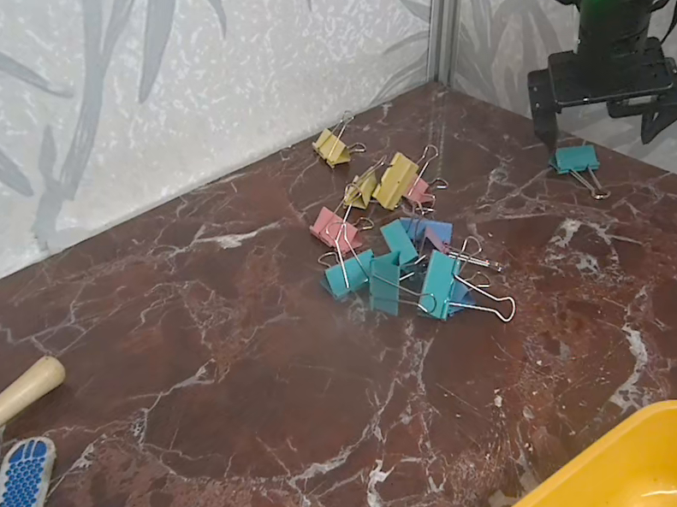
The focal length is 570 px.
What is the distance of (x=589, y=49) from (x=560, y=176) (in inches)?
7.04

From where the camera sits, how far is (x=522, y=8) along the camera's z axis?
2.570 feet

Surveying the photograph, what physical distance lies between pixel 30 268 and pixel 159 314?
146 millimetres

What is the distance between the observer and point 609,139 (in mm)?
759

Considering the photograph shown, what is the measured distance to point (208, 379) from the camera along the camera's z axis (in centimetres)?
44.1

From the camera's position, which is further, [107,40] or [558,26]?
[558,26]

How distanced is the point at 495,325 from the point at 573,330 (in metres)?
0.06

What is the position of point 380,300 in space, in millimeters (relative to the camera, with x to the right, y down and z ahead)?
(37, 38, 489)

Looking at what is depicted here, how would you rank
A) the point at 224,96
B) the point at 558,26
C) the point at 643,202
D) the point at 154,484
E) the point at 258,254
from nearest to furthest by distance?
the point at 154,484, the point at 258,254, the point at 643,202, the point at 224,96, the point at 558,26

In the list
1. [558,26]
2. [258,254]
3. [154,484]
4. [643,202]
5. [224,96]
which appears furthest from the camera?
[558,26]

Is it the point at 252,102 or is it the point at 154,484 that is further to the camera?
the point at 252,102

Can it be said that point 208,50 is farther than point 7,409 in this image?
Yes

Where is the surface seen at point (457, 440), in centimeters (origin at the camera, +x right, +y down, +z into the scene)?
(8.3, 12.1, 39.2)

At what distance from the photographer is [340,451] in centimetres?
38.9

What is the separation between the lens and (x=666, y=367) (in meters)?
0.43

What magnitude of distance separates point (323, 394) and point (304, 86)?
44.3 cm

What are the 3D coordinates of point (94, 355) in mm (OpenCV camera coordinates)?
(-190, 75, 463)

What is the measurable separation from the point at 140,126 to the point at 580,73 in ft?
1.45

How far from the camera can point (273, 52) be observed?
699 mm

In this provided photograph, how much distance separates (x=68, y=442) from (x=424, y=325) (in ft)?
0.90

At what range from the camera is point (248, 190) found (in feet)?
2.10

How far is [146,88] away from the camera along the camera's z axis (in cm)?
61.0

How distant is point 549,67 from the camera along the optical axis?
55.6 cm
